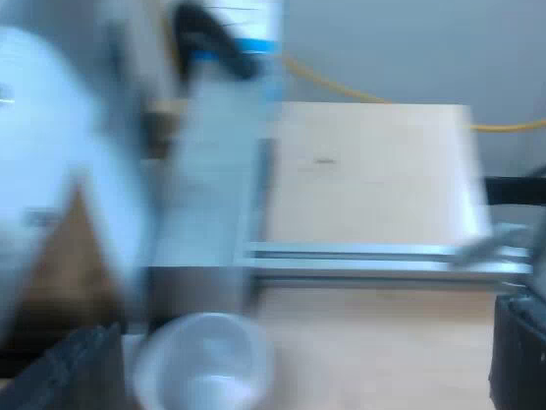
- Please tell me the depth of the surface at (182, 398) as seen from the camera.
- It's about 43.0 cm away.
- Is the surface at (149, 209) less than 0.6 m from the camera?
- yes
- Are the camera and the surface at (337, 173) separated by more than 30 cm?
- yes
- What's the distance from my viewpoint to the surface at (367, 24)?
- 122.4 cm or so.
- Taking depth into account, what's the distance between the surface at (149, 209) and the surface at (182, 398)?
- Looks like 14.4 cm.
